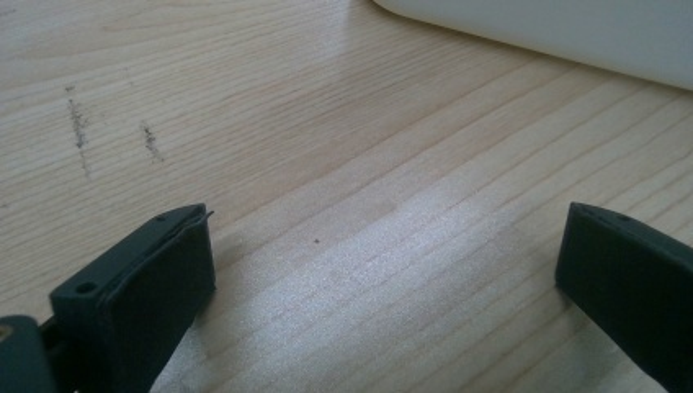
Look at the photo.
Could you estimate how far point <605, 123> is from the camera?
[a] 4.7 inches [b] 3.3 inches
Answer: a
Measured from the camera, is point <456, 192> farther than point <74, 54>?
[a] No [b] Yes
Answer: a
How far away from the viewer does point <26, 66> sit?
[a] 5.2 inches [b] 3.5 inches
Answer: a
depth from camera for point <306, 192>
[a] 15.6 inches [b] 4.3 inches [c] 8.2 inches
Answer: b
